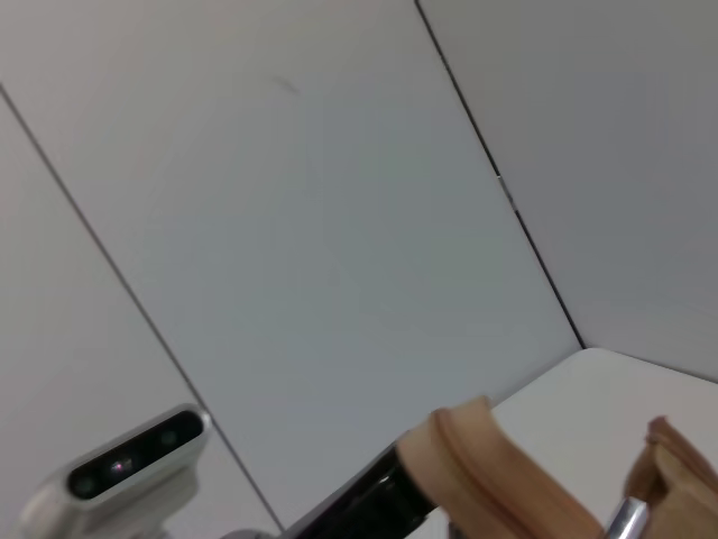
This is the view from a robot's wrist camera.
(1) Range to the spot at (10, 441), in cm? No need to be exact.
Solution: 66
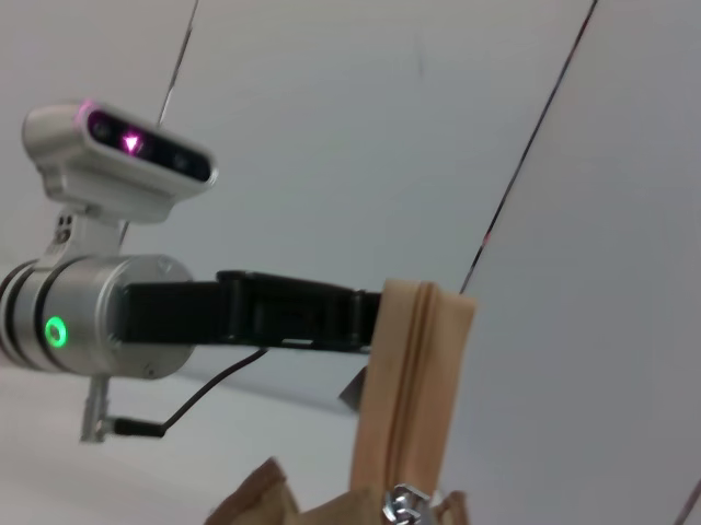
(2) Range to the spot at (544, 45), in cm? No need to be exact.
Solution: 68
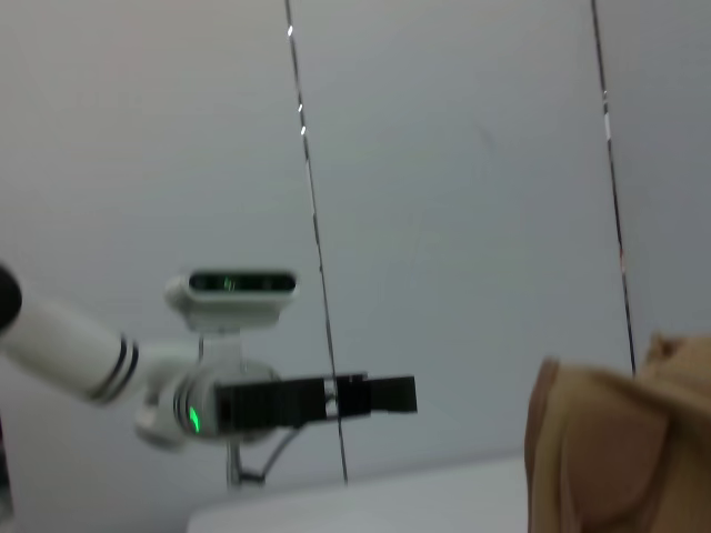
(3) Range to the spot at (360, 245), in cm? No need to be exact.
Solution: 84
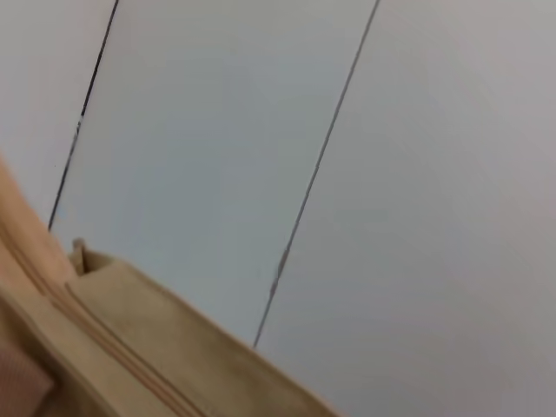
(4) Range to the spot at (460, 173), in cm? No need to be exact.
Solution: 45
